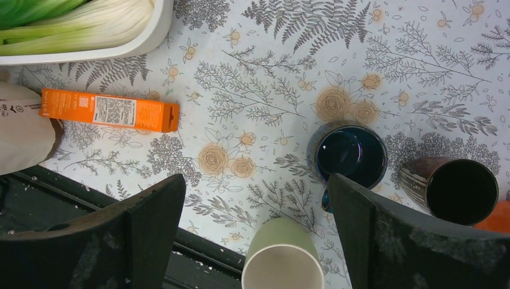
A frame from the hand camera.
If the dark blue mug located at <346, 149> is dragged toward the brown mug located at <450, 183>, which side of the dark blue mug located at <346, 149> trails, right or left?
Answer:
left
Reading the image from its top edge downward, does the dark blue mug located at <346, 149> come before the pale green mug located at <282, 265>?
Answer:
yes
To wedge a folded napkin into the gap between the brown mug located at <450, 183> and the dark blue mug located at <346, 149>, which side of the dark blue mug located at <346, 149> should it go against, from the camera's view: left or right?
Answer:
right
